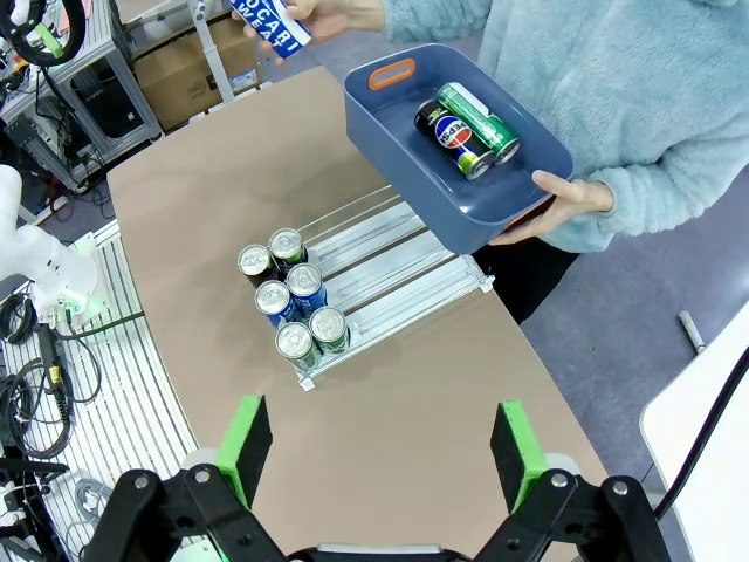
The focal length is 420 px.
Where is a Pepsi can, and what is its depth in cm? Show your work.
Position in the image: (306, 278)
Endpoints: (293, 296), (321, 281)
Span in the image = √((321 − 293)² + (296 − 281)²) = 32 px
Real span ≈ 4.6 cm
Depth = focal length × real span ÷ span in the image = 420 × 4.6 ÷ 32 = 60.4 cm
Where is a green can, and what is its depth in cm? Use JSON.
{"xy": [453, 94], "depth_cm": 52.7}
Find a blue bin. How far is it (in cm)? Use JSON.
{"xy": [495, 199], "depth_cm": 53.4}
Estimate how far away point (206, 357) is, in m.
0.712
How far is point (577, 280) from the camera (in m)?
1.761
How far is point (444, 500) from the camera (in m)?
0.637
